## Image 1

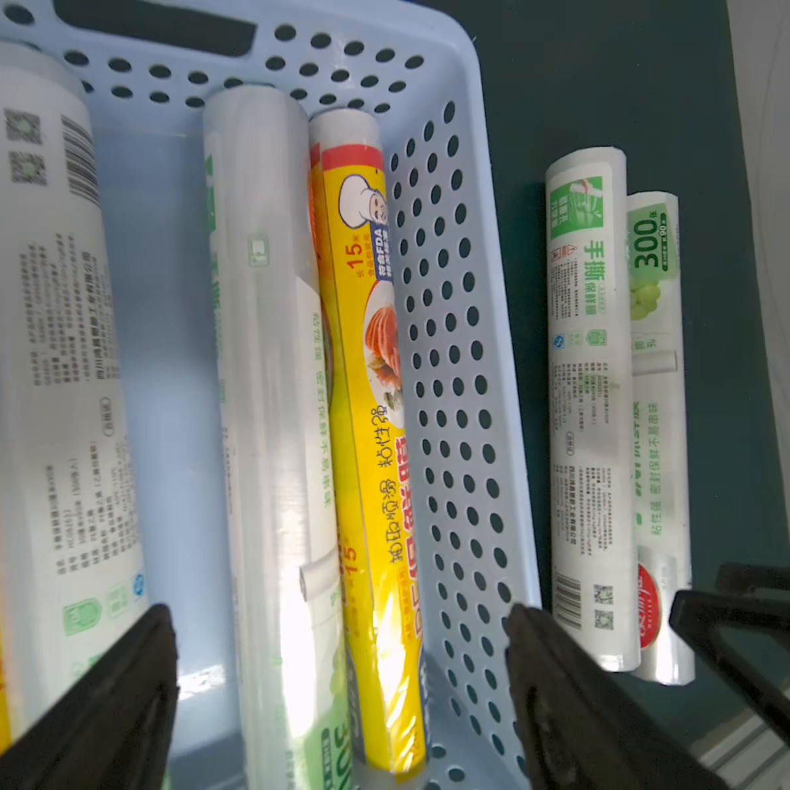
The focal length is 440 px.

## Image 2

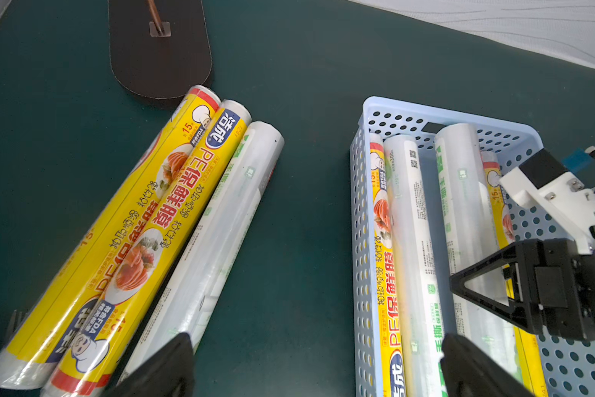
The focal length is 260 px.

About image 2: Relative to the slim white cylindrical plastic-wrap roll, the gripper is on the left.
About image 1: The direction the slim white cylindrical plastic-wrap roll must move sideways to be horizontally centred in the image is left.
